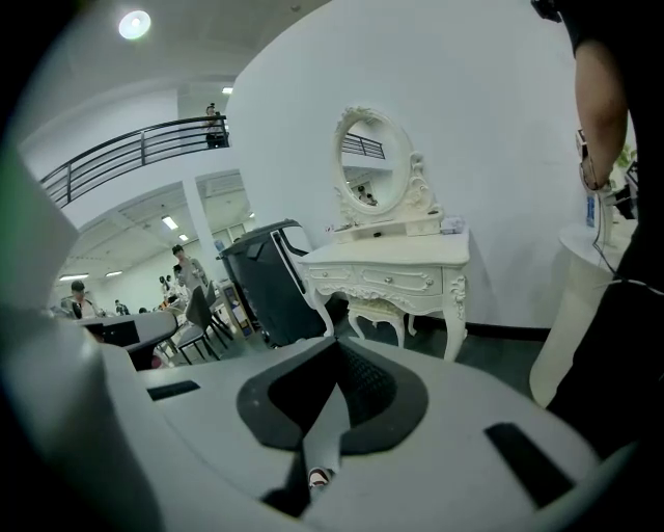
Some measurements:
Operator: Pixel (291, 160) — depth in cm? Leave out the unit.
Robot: 129.5
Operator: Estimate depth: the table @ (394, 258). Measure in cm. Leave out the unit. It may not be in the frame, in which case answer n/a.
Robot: 57.5
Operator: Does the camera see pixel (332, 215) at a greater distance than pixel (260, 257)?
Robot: Yes
